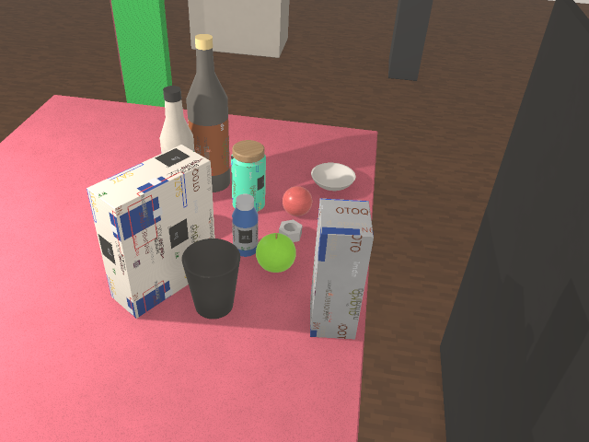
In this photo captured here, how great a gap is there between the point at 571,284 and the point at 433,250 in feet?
4.236

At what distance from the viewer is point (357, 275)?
742 millimetres

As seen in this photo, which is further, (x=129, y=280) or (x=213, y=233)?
(x=213, y=233)

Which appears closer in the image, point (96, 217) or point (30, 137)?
point (96, 217)

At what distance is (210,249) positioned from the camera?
84.1 centimetres

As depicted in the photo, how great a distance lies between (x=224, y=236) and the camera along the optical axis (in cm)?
99.5

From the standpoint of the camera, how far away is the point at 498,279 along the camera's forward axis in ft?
4.065

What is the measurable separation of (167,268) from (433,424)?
105.7 cm

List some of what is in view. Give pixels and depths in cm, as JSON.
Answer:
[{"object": "ball", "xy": [297, 201], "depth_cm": 101.3}, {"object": "bowl", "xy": [333, 176], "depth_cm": 115.7}, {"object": "jar", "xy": [248, 171], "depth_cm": 98.4}, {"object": "bottle", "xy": [245, 225], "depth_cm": 91.1}]

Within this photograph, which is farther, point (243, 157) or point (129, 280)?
point (243, 157)

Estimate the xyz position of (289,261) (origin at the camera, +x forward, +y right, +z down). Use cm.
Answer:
(90.1, -0.9, 6.7)

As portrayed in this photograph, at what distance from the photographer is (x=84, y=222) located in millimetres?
1006

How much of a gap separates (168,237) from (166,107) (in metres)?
0.262

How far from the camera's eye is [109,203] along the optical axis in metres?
0.711

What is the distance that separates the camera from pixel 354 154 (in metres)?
1.238

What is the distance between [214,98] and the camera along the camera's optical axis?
982 millimetres

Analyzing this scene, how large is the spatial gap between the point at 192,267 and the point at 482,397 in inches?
30.51

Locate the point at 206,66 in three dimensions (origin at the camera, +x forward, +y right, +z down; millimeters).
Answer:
(957, -154, -269)
